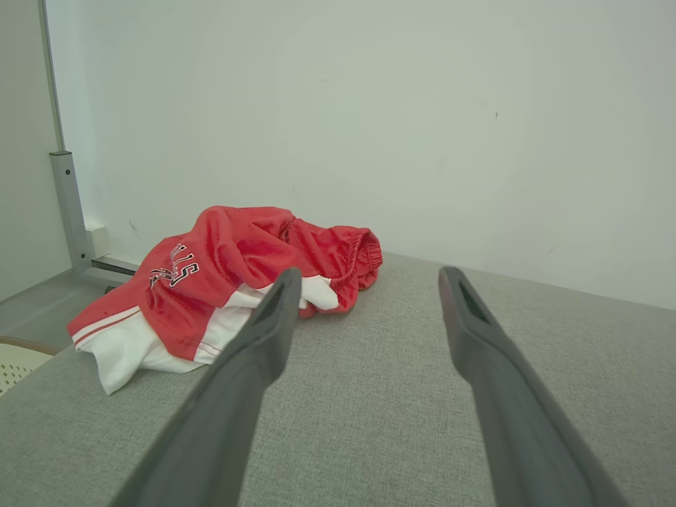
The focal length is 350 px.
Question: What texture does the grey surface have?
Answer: Fine, speckled, fabric-like weave

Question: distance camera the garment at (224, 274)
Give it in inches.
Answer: 11.8 inches

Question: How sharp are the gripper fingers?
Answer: Blurry, out of focus

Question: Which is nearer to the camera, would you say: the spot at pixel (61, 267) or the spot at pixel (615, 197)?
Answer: The spot at pixel (615, 197)

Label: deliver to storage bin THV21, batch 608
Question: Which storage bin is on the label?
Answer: The label gives storage bin THV21.

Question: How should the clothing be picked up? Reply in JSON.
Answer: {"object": "clothing", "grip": "pinch a raised fold", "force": "gentle but firm", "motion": "lift slowly to avoid snagging"}

